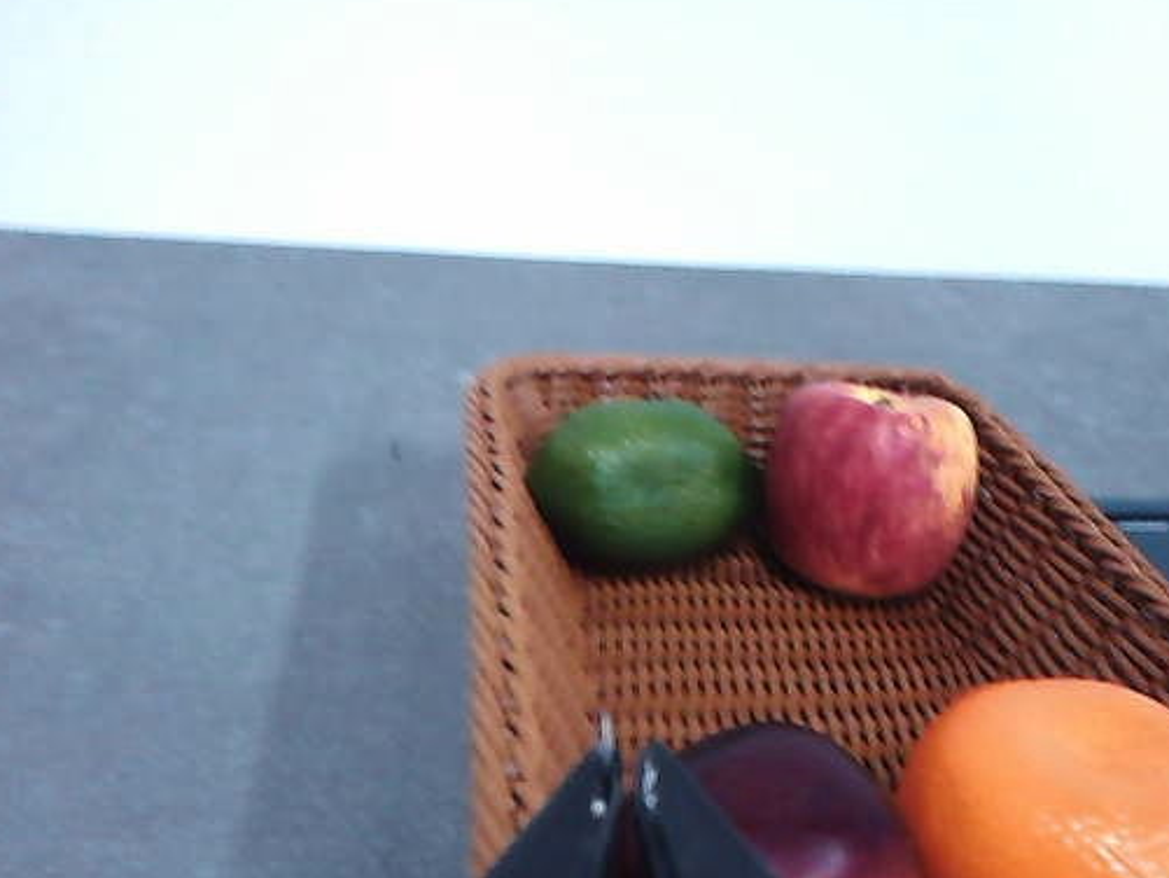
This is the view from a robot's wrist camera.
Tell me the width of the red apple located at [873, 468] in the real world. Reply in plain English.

6.9 cm or so.

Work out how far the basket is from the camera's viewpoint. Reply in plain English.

The depth is 34.0 cm.

